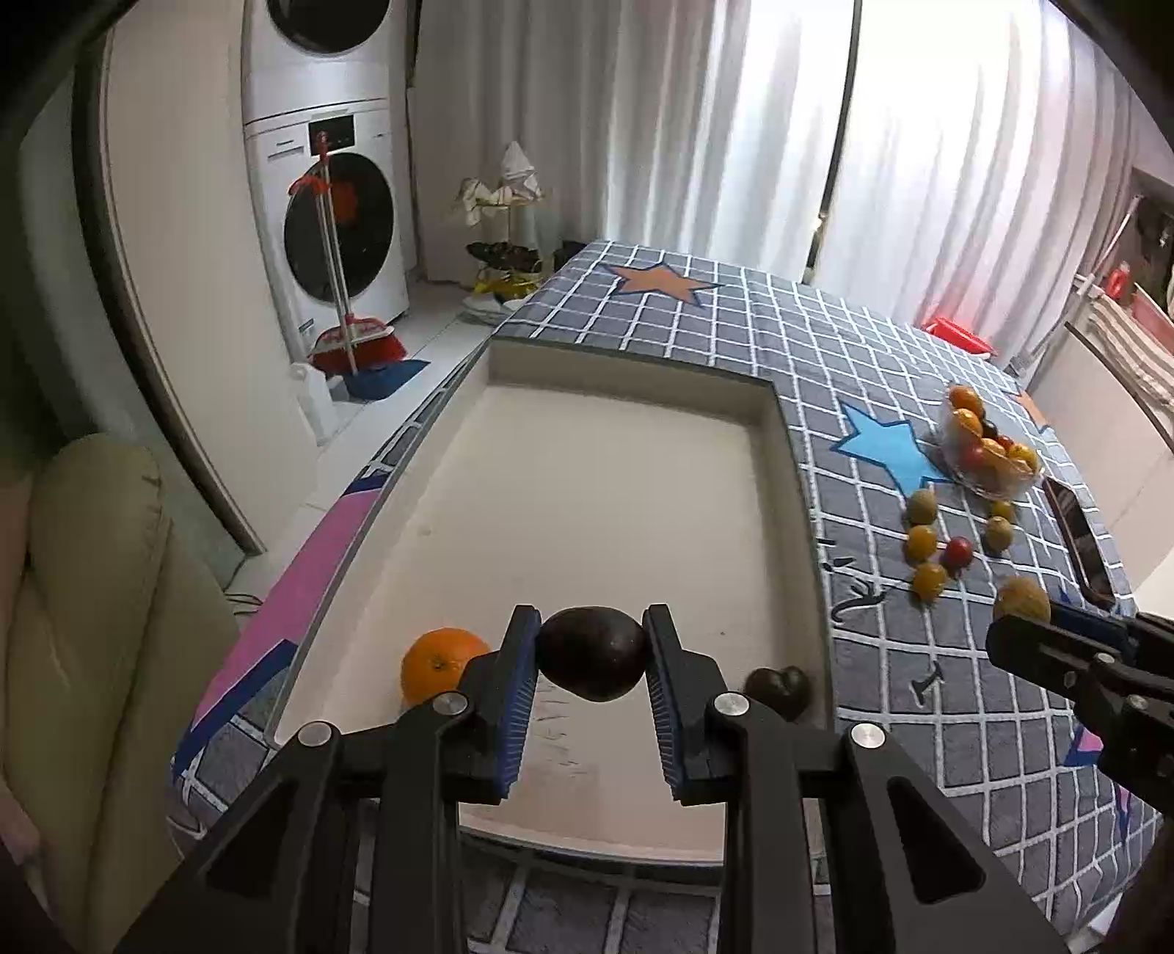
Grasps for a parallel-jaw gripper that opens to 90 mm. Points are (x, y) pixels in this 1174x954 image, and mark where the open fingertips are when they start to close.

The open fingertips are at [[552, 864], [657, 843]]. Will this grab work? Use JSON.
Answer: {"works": false, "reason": "too_narrow"}

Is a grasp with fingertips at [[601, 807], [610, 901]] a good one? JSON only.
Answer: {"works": true}

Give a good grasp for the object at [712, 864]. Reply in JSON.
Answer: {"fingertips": [[594, 885], [606, 821]]}

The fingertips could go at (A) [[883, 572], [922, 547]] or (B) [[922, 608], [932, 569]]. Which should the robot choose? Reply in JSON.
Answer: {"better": "B", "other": "misses"}

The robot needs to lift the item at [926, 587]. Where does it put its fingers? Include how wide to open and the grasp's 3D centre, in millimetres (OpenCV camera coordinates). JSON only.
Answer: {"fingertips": [[903, 559], [945, 612]], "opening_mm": 44, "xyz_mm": [202, 51, 218]}

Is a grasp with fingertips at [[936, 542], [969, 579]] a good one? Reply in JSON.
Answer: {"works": true}

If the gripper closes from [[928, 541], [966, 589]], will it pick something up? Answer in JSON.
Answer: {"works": false, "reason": "slips"}

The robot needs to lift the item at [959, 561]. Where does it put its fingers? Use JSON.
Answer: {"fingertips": [[934, 536], [971, 582]]}

